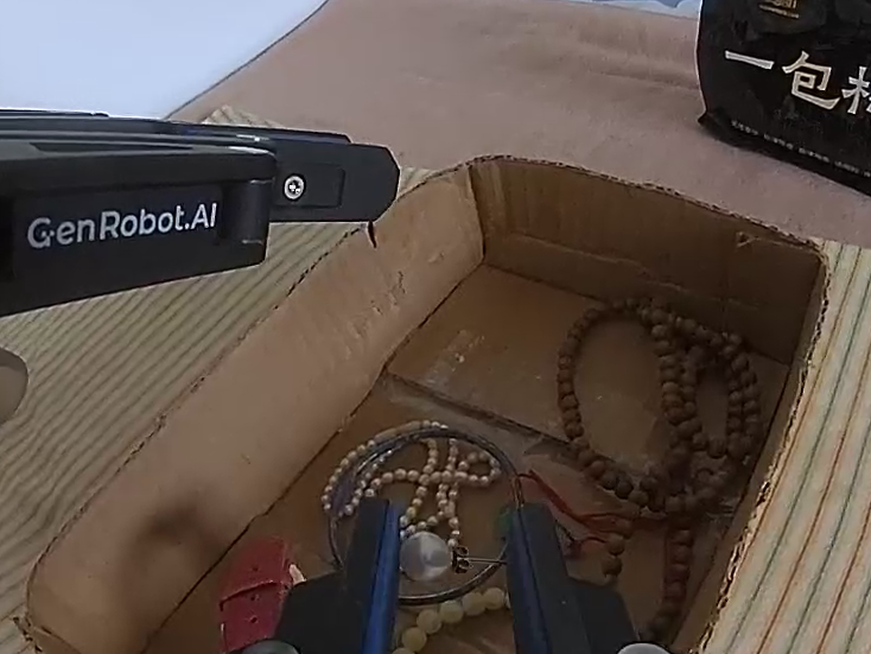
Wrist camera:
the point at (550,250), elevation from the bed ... 2 centimetres
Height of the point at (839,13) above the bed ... 9 centimetres
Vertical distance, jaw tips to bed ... 12 centimetres
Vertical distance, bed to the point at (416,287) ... 2 centimetres
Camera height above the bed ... 23 centimetres
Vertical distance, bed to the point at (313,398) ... 2 centimetres
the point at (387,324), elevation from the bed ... 2 centimetres
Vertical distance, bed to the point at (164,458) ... 5 centimetres
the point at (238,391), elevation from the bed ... 5 centimetres
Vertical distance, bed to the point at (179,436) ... 5 centimetres
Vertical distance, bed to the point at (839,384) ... 0 centimetres
